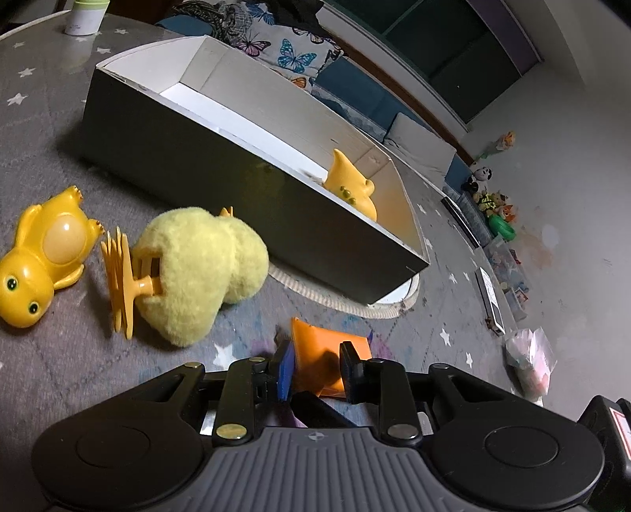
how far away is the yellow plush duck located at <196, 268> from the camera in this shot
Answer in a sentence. The distance from the camera to the yellow plush duck located at <196, 268> is 11.6 centimetres.
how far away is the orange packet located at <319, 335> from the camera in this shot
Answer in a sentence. The distance from the camera to the orange packet located at <319, 335> is 16.2 centimetres.
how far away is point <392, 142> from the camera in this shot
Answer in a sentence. The distance from the camera to point <392, 142> is 189.4 centimetres.
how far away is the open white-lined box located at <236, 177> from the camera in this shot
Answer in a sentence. The distance from the camera to the open white-lined box located at <236, 177> is 16.2 centimetres.
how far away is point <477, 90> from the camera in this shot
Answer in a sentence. The distance from the camera to point <477, 90> is 230.6 centimetres.
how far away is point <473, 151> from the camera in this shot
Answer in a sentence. The distance from the camera to point <473, 151> is 250.4 centimetres.
